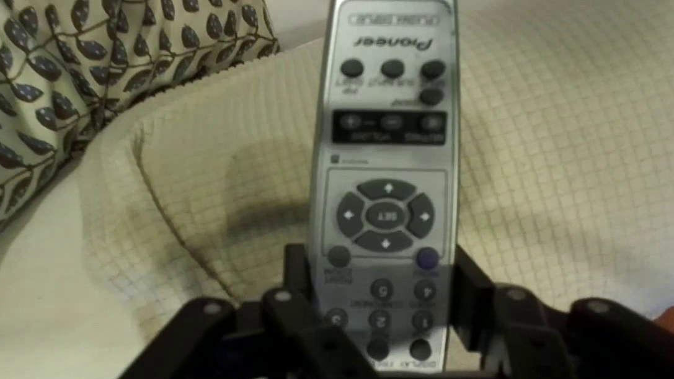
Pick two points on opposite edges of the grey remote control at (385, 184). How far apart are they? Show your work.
True size ≈ 4.5 cm
Opposite edges: (312, 182), (457, 187)
Size in pixels = √((457 - 312)² + (187 - 182)²) = 145 px
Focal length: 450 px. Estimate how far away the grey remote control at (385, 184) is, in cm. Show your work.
Depth = focal length × true size / size in pixels = 450 × 4.5 / 145 = 14.0 cm
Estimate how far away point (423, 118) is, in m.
0.138
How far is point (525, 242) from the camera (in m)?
0.218
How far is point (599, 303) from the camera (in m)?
0.117
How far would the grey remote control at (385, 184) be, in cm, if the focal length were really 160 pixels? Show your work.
Depth = focal length × true size / size in pixels = 160 × 4.5 / 145 = 5.0 cm
